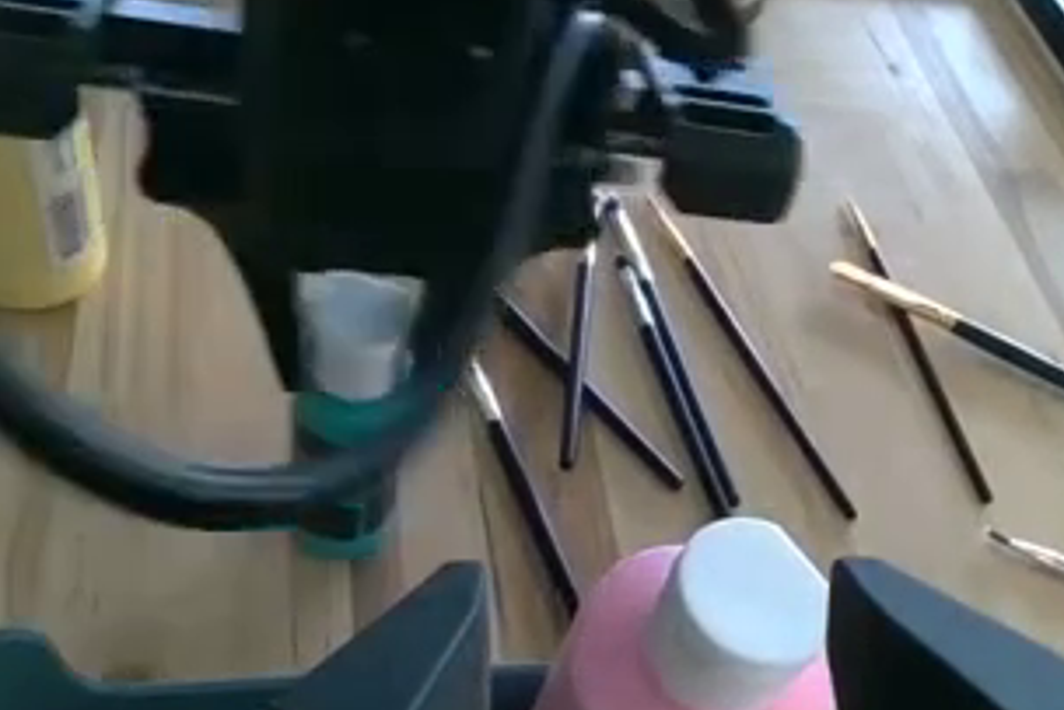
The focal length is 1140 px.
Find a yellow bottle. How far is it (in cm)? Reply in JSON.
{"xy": [15, 208], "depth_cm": 34.9}
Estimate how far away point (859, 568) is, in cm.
10.2
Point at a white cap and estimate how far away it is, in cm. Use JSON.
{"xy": [740, 620], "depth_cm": 17.6}
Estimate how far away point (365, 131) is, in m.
0.173
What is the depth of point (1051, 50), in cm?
63.8
